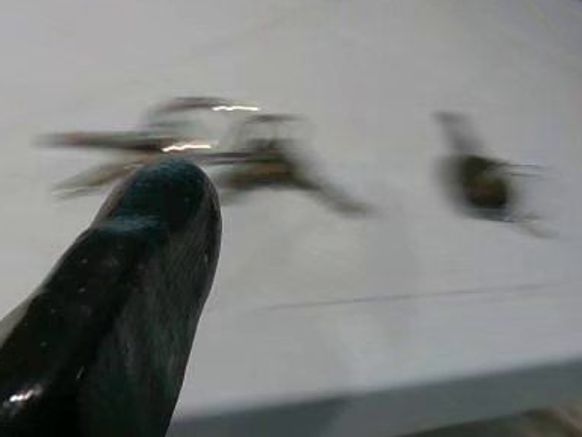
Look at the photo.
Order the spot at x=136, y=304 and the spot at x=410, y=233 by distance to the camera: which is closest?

the spot at x=136, y=304

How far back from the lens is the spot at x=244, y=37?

0.339 meters

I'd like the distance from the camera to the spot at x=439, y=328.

0.224 meters

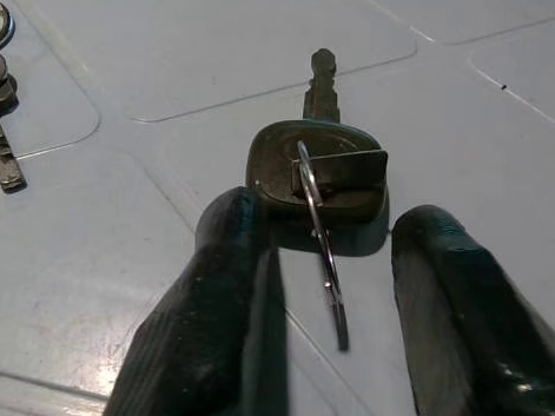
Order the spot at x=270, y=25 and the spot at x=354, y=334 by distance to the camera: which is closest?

the spot at x=354, y=334

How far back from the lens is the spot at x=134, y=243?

0.110 meters

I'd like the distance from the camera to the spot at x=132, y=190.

0.121 meters

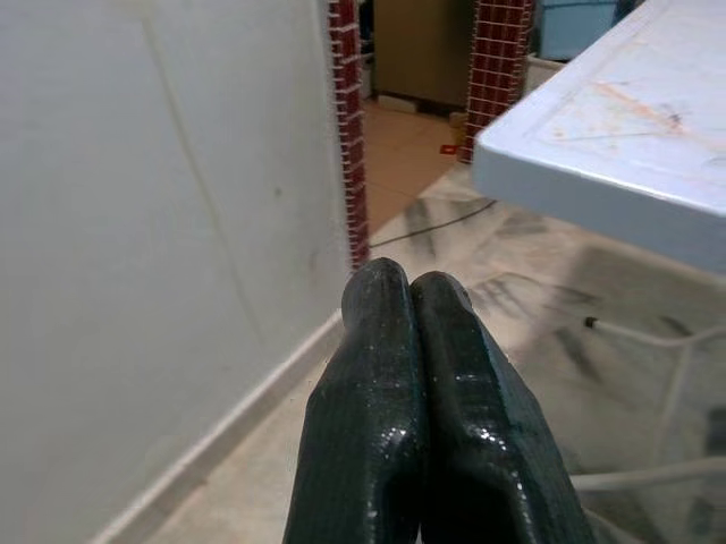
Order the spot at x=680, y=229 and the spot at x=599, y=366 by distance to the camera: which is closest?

the spot at x=680, y=229

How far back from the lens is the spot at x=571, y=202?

0.317 meters

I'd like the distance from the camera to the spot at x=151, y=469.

0.784 meters

